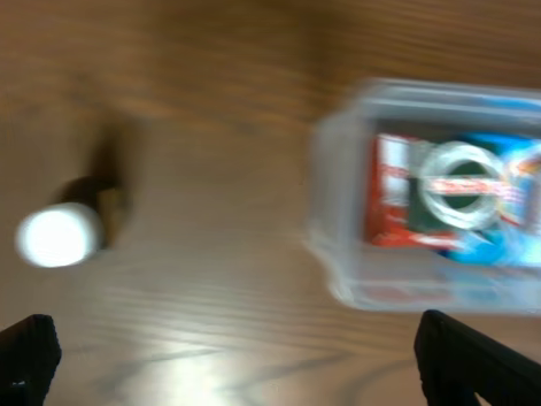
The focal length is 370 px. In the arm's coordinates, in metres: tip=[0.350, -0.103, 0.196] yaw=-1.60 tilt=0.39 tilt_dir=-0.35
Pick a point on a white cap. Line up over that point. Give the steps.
White cap: pixel (60, 231)
Where the gripper would land: (193, 218)
Gap right in the image ≈ -0.069 m
Gap up in the image ≈ 0.010 m (as if seen from straight overhead; perspective puts the point's pixel below the landing spot)
Image right, in the arm's axes = (cos(yaw), sin(yaw)) = (cos(-1.60), sin(-1.60)) = (-0.029, -1.000)
Image up, in the arm's axes = (-sin(yaw), cos(yaw)) = (1.000, -0.029)
Move = gap right × image right + gap up × image up = -0.069 × (-0.029, -1.000) + 0.010 × (1.000, -0.029) = (0.012, 0.069) m
Target = tip + move = (0.350, -0.103) + (0.012, 0.069) = (0.362, -0.034) m
Distance to move = √(0.012² + 0.069²) = 0.070 m
Lined up before the move (within 0.02 m)? 0.070 ≥ 0.02, so no
